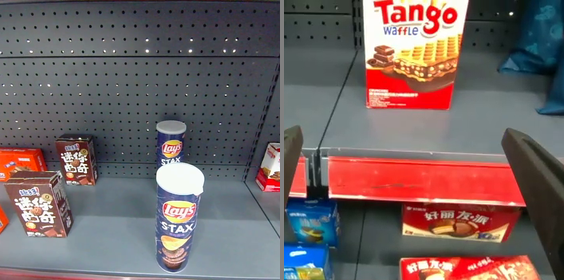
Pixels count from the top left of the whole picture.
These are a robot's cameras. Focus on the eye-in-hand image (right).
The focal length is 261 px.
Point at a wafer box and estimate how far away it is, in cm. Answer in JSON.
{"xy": [411, 52], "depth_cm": 28.8}
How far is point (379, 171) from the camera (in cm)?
26.0
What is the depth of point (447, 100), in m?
0.330
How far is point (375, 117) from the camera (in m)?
0.312
